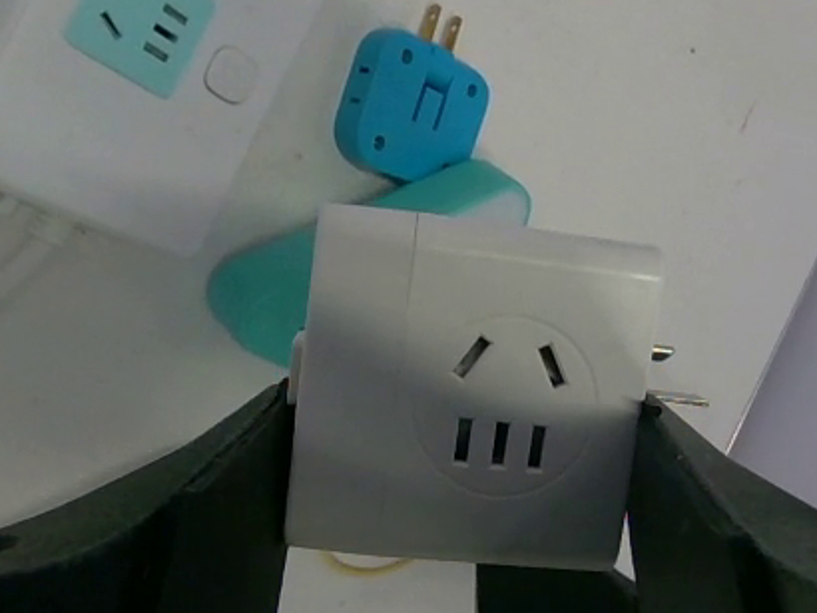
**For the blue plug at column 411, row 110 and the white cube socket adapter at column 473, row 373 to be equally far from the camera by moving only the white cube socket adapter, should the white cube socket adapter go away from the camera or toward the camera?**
away from the camera

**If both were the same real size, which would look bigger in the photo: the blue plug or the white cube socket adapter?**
the white cube socket adapter

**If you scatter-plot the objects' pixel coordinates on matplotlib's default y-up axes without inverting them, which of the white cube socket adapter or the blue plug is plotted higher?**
the white cube socket adapter

